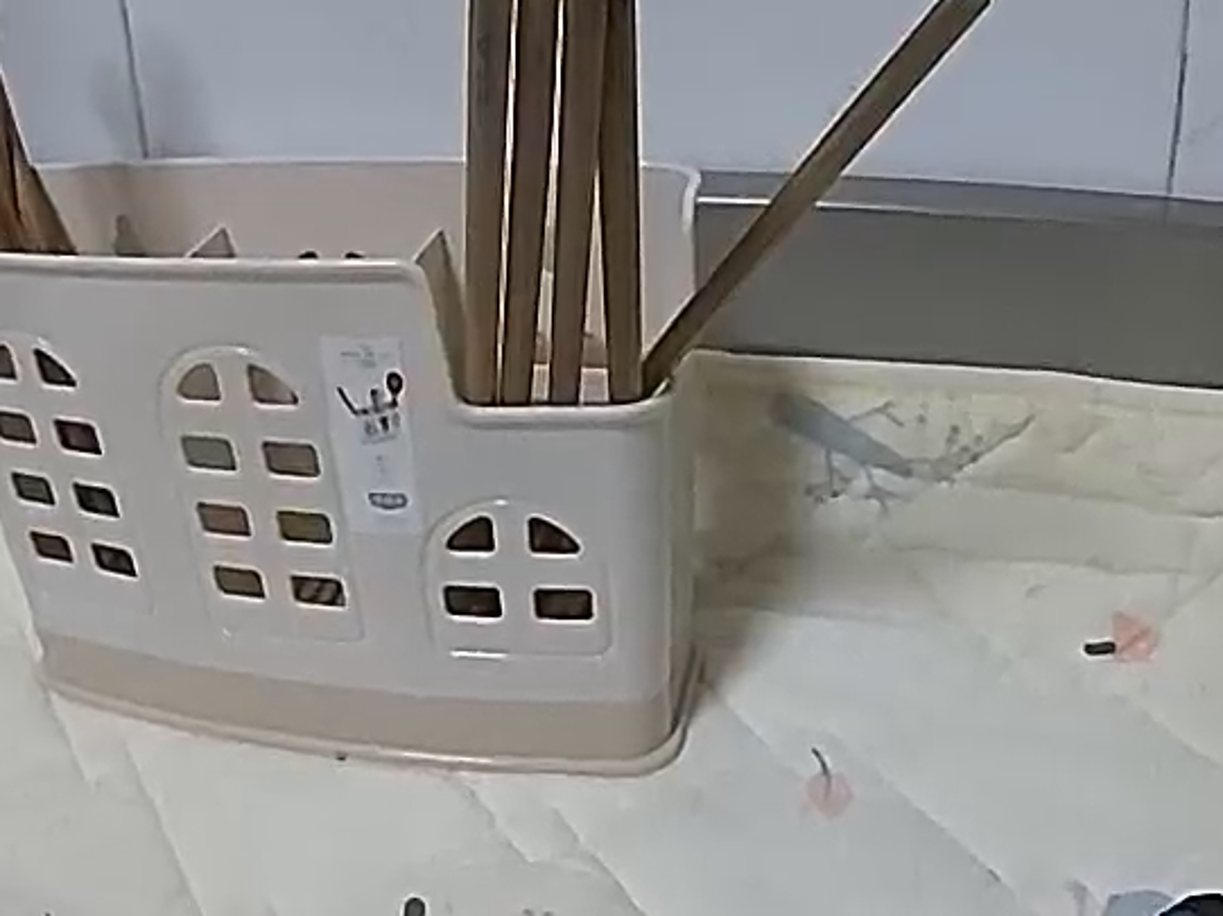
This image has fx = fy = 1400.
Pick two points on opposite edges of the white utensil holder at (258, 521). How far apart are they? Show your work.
Real size ≈ 15.4 cm
Edge pixels: (302, 163), (302, 745)
Apparent size = 745 - 163 = 582 px
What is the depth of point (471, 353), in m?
0.290
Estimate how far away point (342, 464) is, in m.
0.318
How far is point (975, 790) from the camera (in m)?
0.342
